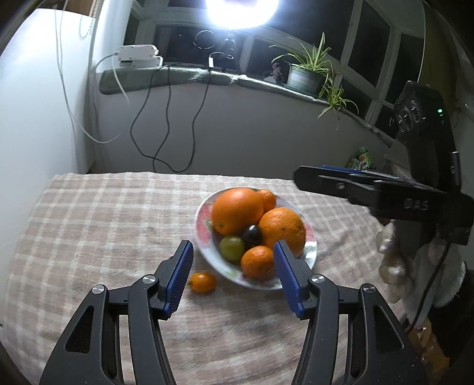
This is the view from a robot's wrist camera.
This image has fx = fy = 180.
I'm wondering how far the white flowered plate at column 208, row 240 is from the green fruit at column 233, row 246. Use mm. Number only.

36

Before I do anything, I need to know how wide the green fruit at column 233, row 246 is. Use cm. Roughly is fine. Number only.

3

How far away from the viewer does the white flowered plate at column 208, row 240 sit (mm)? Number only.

226

